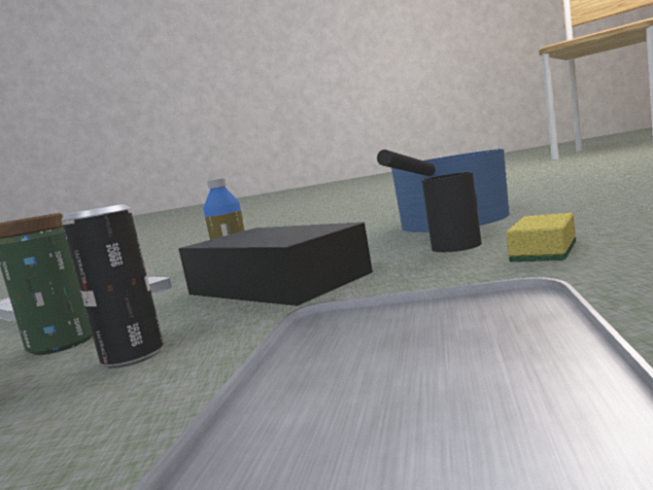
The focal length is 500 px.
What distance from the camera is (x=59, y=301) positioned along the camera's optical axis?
513mm

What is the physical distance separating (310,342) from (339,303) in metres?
0.080

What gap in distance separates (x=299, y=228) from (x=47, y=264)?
0.906 feet

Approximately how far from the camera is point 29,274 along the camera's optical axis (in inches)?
19.69

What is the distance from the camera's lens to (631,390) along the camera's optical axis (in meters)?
0.243

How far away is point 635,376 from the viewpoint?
0.254 m

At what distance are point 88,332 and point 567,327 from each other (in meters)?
0.460

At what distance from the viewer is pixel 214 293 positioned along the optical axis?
2.068 ft

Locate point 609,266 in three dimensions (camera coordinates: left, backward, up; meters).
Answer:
(-0.271, -0.458, -0.021)

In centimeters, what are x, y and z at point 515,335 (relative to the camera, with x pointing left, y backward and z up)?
(-13.0, -33.6, -6.3)

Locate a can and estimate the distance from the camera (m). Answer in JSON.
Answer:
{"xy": [114, 285], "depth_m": 0.423}

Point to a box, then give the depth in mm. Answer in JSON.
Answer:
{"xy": [278, 262], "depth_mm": 528}

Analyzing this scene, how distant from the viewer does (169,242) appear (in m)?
1.389

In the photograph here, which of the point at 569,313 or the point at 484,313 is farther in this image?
the point at 484,313

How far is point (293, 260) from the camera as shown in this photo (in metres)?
0.521

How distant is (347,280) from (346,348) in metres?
0.208

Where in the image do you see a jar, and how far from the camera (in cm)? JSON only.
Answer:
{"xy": [42, 283], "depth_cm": 50.4}

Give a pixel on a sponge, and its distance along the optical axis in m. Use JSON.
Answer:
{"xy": [541, 237], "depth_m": 0.516}

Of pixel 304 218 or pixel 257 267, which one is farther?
pixel 304 218

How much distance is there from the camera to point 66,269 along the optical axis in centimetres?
52.0

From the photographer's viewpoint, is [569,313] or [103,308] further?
[103,308]
